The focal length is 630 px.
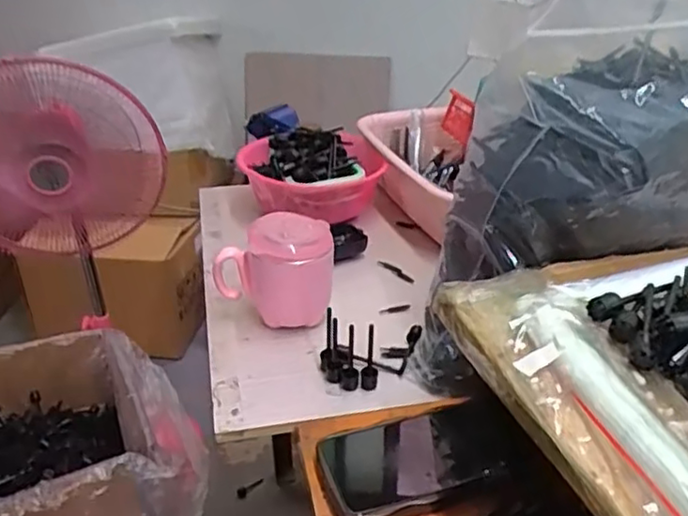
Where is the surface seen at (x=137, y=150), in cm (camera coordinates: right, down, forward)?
(-33.1, -17.2, 101.7)

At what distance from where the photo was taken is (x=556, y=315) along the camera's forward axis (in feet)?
1.207

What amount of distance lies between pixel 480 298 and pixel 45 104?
86.2 cm

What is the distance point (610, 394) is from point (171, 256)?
1433mm

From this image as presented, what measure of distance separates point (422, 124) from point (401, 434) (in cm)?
44.7

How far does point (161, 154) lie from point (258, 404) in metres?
0.631

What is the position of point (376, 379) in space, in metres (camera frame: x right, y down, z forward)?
(0.028, 0.104, 0.545)

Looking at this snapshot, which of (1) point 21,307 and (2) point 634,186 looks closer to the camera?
(2) point 634,186

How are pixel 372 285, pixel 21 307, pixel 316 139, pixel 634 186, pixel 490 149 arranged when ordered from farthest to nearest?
pixel 21 307, pixel 316 139, pixel 372 285, pixel 490 149, pixel 634 186

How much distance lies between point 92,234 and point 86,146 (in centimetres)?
14.2

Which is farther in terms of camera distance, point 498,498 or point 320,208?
point 320,208

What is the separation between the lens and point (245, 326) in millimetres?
620

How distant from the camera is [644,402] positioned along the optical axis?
1.016ft

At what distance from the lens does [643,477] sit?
0.276 m

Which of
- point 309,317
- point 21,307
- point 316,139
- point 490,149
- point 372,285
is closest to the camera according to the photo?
point 490,149

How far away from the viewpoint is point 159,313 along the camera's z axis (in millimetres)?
1652

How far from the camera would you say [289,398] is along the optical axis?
1.757ft

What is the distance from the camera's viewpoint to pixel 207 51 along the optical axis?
1544 millimetres

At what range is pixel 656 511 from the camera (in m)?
0.262

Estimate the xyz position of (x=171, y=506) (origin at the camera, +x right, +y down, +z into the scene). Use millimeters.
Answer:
(-244, 350, 895)

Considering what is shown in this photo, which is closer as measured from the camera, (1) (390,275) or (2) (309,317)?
(2) (309,317)

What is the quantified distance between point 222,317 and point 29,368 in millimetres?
587

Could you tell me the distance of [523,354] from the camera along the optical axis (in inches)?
14.00
